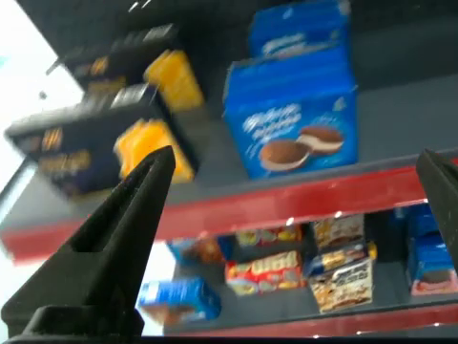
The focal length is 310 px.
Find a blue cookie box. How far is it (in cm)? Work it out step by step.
Location: (293, 27)
Edges: (250, 33), (348, 21)
Apparent size = √((348 − 250)² + (33 − 21)²) = 99 px
Actual size ≈ 11.3 cm
Depth = focal length × actual size / apparent size = 310 × 11.3 / 99 = 35.4 cm
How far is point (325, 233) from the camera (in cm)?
64.2
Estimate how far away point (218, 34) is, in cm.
50.9
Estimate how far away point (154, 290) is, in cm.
58.1
